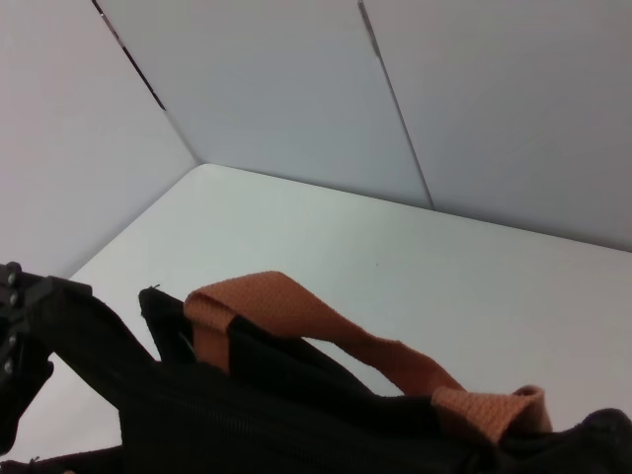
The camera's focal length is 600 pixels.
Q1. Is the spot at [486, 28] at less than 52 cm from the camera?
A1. yes

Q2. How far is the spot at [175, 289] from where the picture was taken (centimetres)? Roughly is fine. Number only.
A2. 65

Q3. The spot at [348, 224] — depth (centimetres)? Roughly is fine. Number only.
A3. 61

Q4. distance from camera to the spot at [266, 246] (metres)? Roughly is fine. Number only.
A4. 0.64

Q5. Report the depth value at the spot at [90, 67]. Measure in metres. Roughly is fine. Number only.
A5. 0.73

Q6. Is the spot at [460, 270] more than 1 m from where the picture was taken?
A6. no

